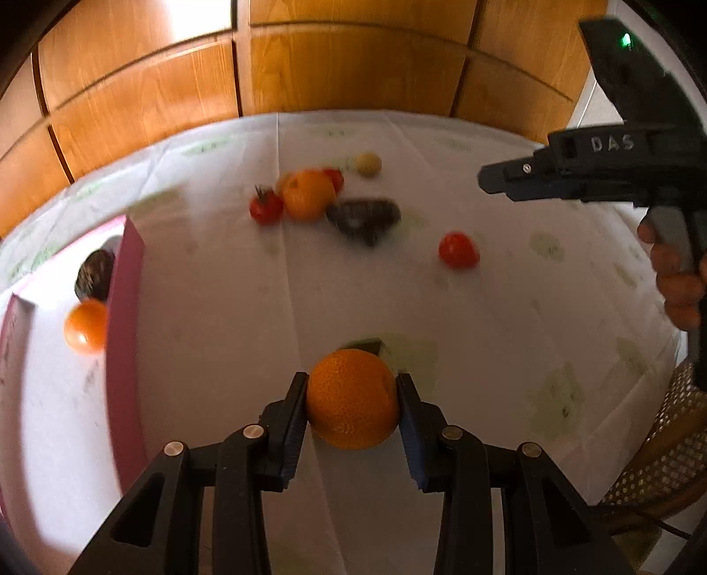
Q1. Find the distance between the surface at x=561, y=346 and the camera. No need to be exact.
A1. 6 inches

Q2. What's the straight distance from the surface at x=561, y=346 over to the surface at x=440, y=163? No need to be exact.
A2. 10 inches

Q3. Who's closer to the camera, the surface at x=340, y=461 or the surface at x=440, y=163?
A3. the surface at x=340, y=461

Q4. What's the length of the vector from the surface at x=145, y=392 to the surface at x=275, y=98? No need to be exact.
A4. 17 inches

Q5. Nearer to camera: the surface at x=359, y=437, or the surface at x=501, y=292?
A5. the surface at x=359, y=437

Q6. Answer this for the image: the surface at x=145, y=392 closer to the camera than the surface at x=275, y=98? Yes or no?
A6. yes

